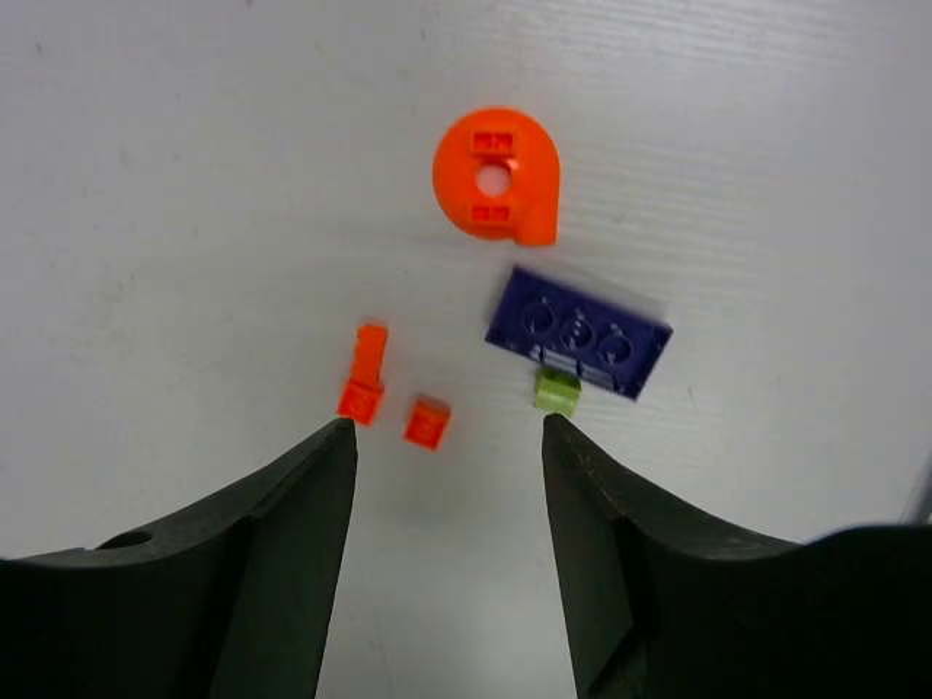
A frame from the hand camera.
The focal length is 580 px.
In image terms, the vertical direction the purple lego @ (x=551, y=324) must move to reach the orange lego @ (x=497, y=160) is up.
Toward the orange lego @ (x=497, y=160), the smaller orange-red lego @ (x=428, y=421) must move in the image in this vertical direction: up.
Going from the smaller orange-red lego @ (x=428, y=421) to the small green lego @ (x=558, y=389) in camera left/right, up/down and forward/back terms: 5.1 cm to the right, 1.5 cm up and 1.8 cm back.
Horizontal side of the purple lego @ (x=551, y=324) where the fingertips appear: left
